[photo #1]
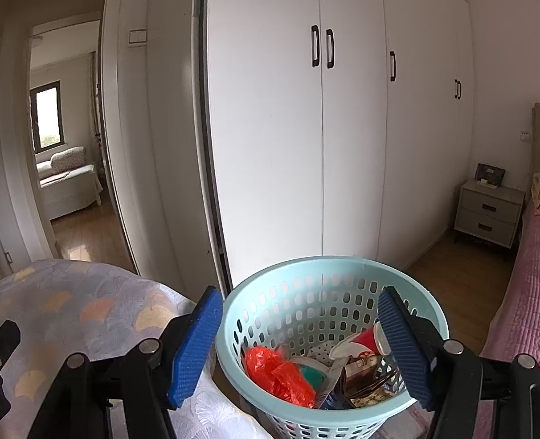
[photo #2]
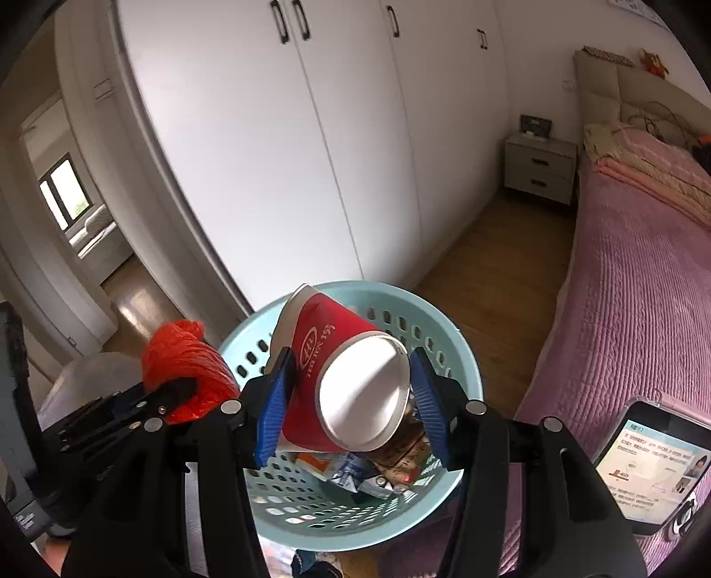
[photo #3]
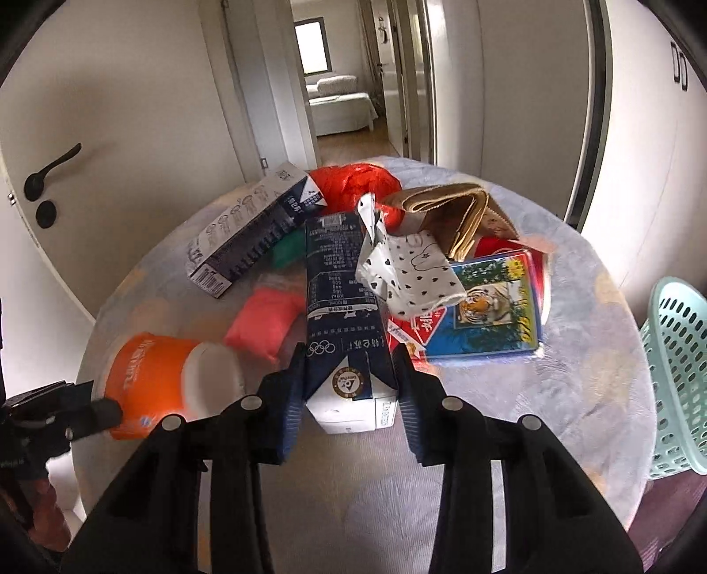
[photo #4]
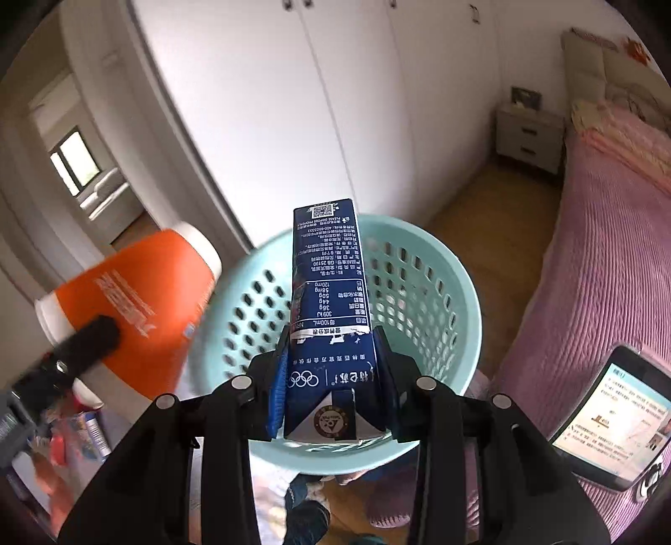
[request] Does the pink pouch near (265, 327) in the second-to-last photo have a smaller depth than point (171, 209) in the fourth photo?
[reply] Yes
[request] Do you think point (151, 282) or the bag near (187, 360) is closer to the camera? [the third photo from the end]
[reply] The bag near (187, 360)
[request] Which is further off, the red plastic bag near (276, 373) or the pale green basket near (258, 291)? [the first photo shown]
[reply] The pale green basket
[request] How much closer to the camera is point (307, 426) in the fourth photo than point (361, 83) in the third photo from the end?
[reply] 484 mm
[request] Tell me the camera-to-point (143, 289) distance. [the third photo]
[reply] 253 mm
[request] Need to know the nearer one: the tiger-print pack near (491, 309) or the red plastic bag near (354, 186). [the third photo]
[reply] The tiger-print pack
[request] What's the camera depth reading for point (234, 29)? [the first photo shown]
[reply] 481 mm
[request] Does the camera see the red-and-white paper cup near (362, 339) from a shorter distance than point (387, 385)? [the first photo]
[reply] No
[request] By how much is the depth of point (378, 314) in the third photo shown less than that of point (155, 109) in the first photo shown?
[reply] 739 mm
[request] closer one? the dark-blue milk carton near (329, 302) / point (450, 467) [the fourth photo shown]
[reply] Point (450, 467)
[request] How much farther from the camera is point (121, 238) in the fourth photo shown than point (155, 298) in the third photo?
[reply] 2275 mm
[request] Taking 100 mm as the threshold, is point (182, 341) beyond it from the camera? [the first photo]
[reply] No
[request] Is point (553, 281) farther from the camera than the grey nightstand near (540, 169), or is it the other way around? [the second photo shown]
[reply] The grey nightstand near (540, 169)
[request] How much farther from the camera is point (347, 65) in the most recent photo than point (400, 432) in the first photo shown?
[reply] 212 mm
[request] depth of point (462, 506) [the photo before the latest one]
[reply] 41 mm
